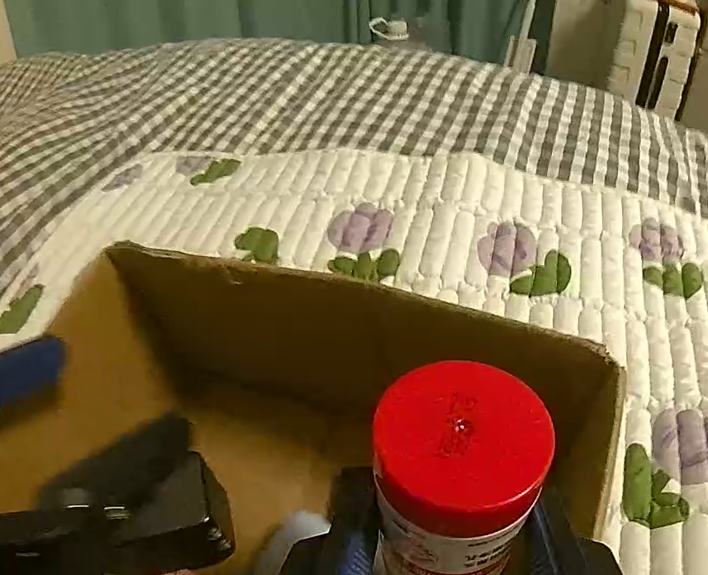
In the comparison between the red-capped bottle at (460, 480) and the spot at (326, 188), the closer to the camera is the red-capped bottle at (460, 480).
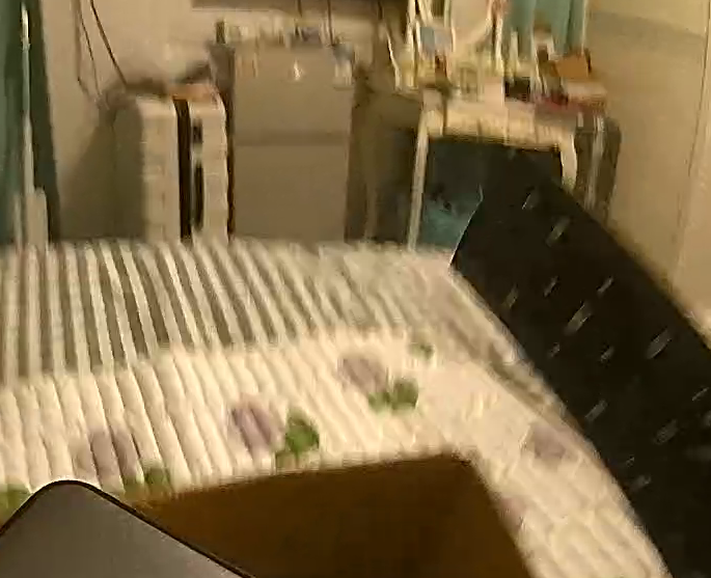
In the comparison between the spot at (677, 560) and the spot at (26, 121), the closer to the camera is the spot at (677, 560).
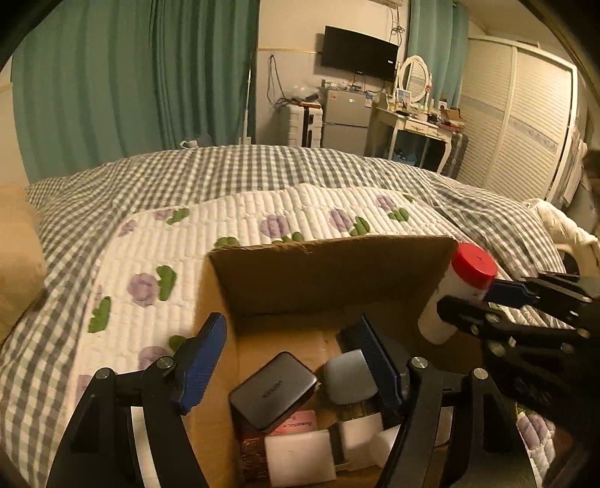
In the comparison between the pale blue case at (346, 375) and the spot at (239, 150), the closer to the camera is the pale blue case at (346, 375).
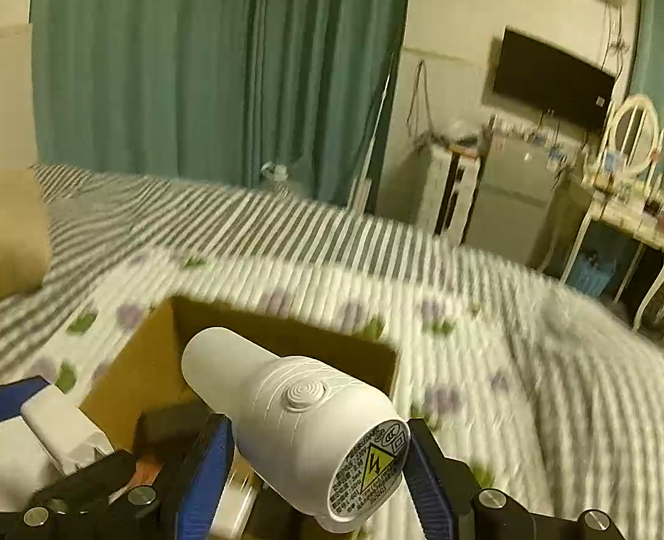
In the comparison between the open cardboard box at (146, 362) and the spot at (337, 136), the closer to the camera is the open cardboard box at (146, 362).
